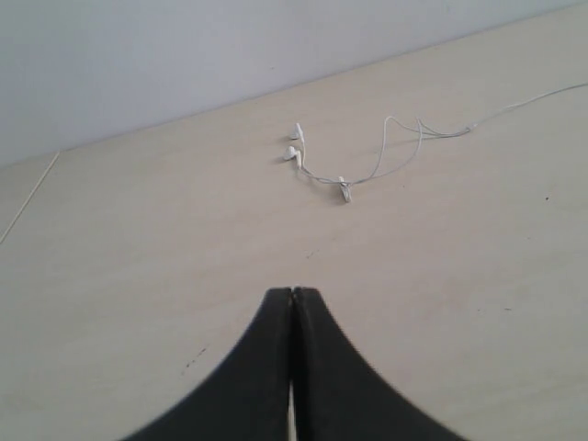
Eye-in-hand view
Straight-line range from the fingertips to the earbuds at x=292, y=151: 15.6 inches.
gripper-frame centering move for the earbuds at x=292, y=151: Left: 0.1 inches and down: 2.2 inches.
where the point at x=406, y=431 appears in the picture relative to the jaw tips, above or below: Below.
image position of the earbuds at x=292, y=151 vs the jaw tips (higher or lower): Higher.
